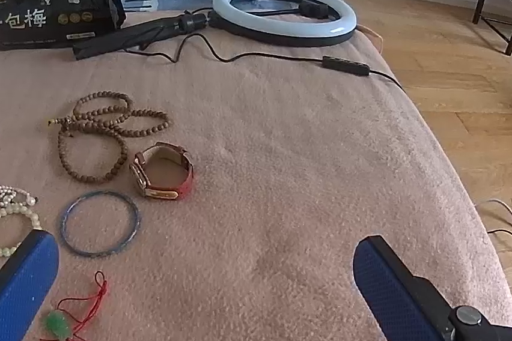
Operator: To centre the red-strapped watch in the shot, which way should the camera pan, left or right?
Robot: left
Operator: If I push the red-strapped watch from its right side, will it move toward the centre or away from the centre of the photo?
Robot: away from the centre
